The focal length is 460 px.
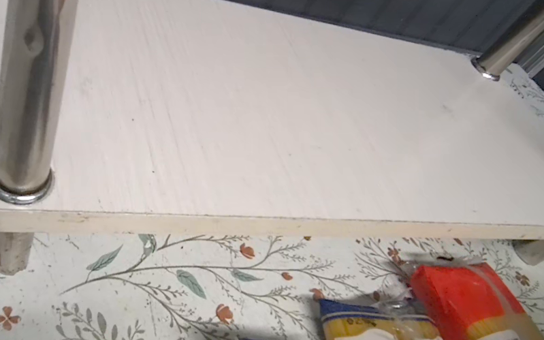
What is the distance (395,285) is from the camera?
37.8 cm

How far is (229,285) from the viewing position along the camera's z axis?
0.293m

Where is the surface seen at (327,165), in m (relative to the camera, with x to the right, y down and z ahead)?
(0.030, -0.001, 0.310)

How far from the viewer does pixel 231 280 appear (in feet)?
0.972

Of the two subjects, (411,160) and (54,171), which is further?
(411,160)

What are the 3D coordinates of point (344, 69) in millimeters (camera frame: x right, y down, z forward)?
(50, -71, 405)

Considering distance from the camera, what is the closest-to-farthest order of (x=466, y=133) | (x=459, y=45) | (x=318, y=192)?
1. (x=318, y=192)
2. (x=466, y=133)
3. (x=459, y=45)

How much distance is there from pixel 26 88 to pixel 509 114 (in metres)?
0.454

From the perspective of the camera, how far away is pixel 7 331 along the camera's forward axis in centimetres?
19.7

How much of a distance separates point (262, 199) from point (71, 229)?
0.105 meters

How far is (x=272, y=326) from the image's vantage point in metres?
0.292

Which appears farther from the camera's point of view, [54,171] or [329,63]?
[329,63]

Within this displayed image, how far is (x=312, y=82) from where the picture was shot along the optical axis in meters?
0.367

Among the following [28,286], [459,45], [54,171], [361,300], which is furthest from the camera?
[459,45]

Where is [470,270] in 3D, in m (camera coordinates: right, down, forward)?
(0.128, 0.067, 0.360)

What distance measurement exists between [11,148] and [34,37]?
51 millimetres

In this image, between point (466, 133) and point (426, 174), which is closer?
point (426, 174)

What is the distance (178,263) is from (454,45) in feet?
2.218

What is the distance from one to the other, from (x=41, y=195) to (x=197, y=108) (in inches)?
4.68

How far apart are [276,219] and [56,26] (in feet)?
0.502

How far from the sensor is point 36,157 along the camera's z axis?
0.561ft

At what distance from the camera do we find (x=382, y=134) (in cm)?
36.8

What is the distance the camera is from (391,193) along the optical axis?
0.326 m
